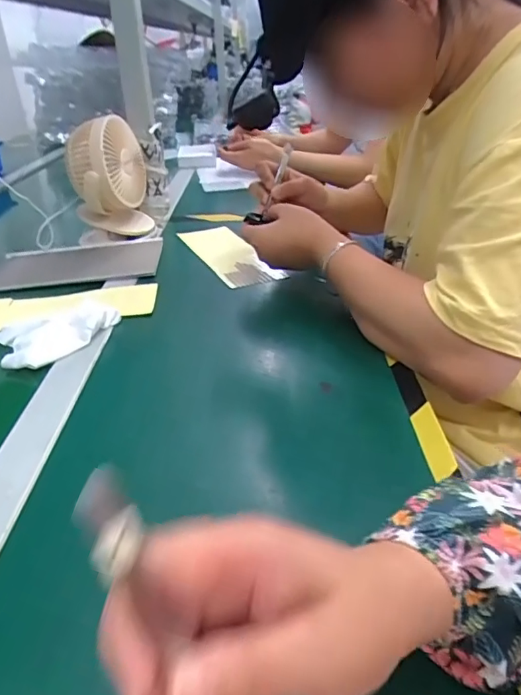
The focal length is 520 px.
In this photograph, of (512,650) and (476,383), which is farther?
(476,383)

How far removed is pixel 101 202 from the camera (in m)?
0.771

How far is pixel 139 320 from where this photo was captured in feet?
1.982

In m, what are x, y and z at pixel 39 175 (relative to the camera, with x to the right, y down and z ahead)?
(-0.615, -0.477, 1.422)

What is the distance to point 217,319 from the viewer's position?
0.653 m

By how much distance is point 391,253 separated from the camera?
0.744 meters

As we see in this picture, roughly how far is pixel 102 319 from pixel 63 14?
6.757ft

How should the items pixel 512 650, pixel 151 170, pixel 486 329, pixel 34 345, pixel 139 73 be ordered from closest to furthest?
1. pixel 512 650
2. pixel 486 329
3. pixel 34 345
4. pixel 139 73
5. pixel 151 170

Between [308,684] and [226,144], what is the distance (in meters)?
1.260

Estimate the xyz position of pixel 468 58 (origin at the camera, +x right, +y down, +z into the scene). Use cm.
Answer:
(23.2, -32.3, 57.7)

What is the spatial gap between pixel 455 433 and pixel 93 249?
0.589 metres

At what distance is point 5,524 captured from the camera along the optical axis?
1.130 feet

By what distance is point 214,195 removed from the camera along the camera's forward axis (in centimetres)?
114.6

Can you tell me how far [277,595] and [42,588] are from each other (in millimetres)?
227

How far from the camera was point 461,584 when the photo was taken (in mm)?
220

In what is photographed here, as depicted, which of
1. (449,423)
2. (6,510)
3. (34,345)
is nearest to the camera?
(6,510)

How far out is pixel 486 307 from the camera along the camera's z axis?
1.417 feet

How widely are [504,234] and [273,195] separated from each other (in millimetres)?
337

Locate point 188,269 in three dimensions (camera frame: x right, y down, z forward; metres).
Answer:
(-0.097, -0.104, 0.693)

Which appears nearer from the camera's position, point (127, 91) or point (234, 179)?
point (127, 91)

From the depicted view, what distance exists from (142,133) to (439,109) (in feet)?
1.603

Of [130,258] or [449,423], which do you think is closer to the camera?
[449,423]

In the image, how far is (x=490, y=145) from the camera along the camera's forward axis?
0.453 meters
